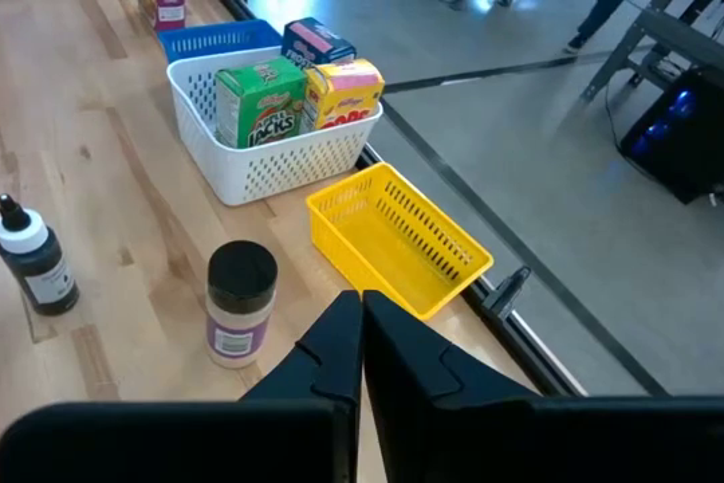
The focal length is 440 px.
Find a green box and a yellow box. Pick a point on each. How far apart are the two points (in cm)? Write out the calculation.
Green box: at (260, 87), depth ≈ 37.5 cm
Yellow box: at (345, 82), depth ≈ 41.1 cm
Gap in the image plane ≈ 7.6 cm
Depth gap = 41.1 − 37.5 = 3.6 cm
Total distance = √(gap in the image plane² + depth gap²) = √(7.6² + 3.6²) = 8.4 cm
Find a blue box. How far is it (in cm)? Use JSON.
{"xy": [314, 46], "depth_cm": 43.5}
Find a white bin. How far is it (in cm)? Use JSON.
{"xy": [248, 173], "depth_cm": 42.6}
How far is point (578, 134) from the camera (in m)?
2.292
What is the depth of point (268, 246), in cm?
42.9
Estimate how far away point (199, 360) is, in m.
0.347
